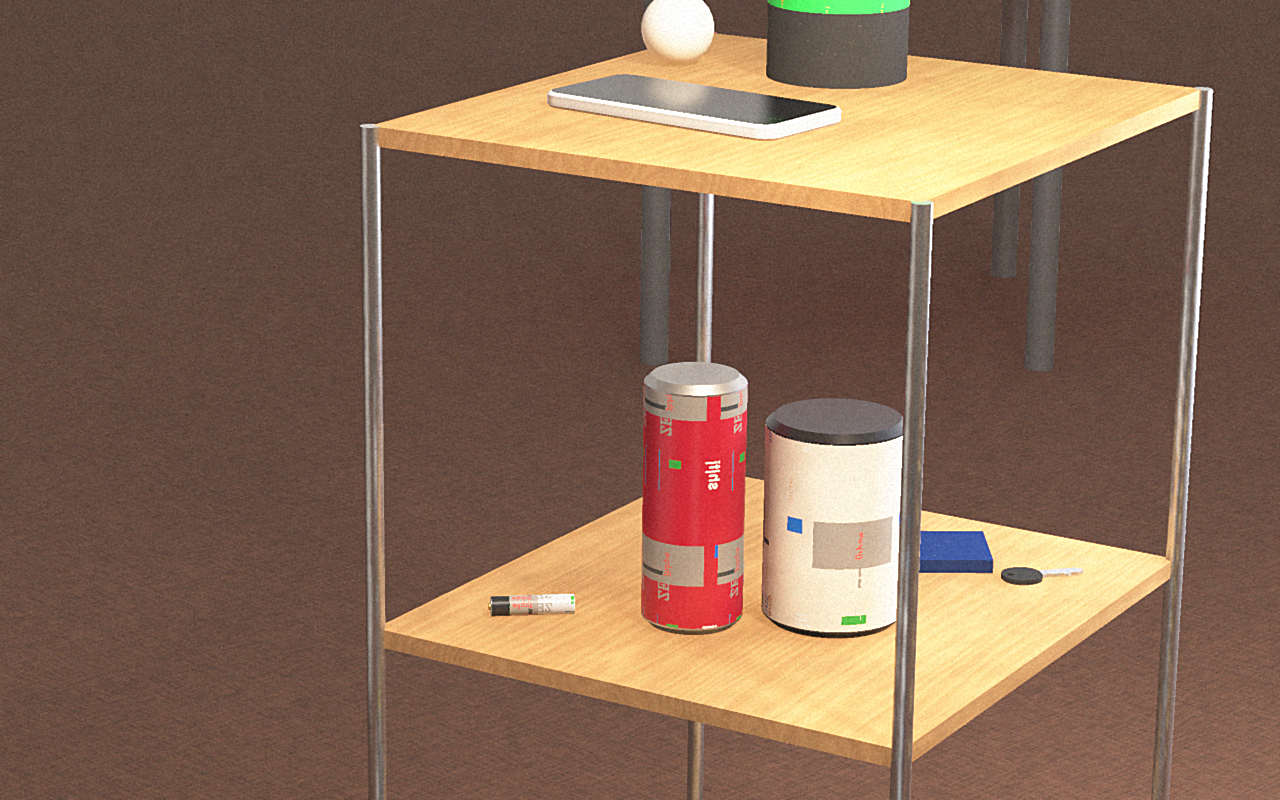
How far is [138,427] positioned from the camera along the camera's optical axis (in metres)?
2.988

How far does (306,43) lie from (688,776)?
10.073 ft

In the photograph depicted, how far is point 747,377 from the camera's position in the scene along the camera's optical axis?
317.5 centimetres

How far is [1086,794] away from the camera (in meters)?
2.191

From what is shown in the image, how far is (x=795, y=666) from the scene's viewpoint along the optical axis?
164.5 centimetres

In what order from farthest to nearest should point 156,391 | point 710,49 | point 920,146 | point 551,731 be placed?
point 156,391, point 551,731, point 710,49, point 920,146

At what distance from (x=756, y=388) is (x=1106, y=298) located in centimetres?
53.3

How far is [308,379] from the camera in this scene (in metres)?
3.150

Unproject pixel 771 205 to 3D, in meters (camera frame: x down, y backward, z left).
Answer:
(-0.233, -3.907, -0.157)

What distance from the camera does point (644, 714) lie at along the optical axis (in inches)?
91.38

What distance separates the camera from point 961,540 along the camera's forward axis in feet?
5.958

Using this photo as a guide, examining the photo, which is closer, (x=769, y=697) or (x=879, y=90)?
(x=769, y=697)

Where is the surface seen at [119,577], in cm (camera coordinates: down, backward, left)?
(14.1, -259.0, 41.3)

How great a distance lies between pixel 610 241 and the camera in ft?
12.199

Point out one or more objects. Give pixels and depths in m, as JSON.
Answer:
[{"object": "key", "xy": [1034, 574], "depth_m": 1.776}, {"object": "tile", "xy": [954, 552], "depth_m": 1.796}]

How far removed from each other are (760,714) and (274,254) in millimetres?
2133

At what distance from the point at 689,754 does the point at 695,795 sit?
0.027 m

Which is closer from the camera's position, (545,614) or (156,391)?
(545,614)
